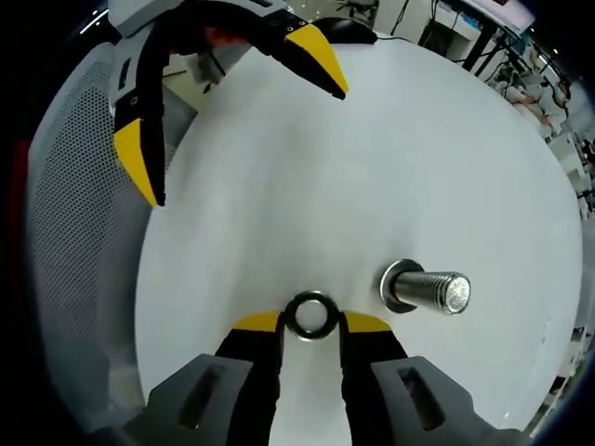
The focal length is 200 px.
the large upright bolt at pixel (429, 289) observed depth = 7 cm.
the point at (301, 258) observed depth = 13 cm.
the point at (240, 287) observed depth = 13 cm.
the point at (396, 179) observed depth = 14 cm.
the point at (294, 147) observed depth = 15 cm.
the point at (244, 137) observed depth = 15 cm.
